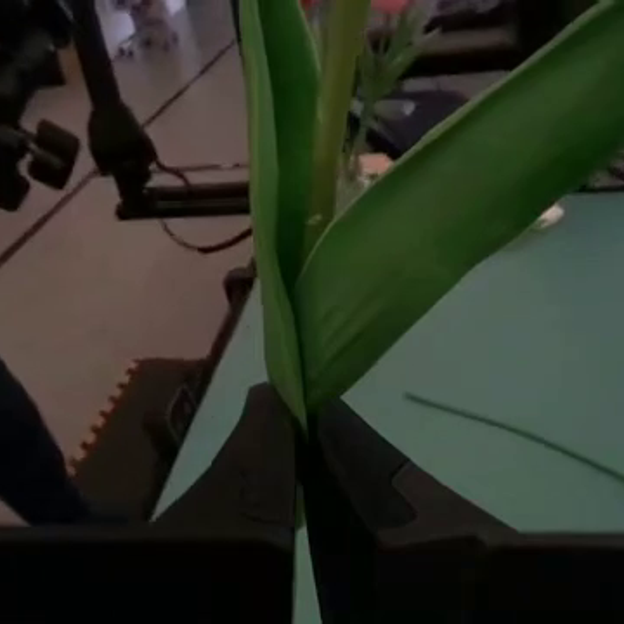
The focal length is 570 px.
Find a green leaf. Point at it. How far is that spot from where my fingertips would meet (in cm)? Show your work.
Where the fingertips would meet: pixel (297, 410), depth ≈ 10.9 cm
Green leaf: pixel (507, 156), depth ≈ 8.9 cm
Ahead = object depth - fingertip depth = 8.9 - 10.9 = -2.0 cm
Right of the fingertips ≈ 3.1 cm
Down from the fingertips ≈ -4.3 cm
Straight-line distance = √(ahead² + right² + down²) = √((-2.0)² + 3.1² + (-4.3)²) = 5.7 cm
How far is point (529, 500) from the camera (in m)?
0.42
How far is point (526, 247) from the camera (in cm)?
64.6
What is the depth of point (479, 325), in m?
0.57
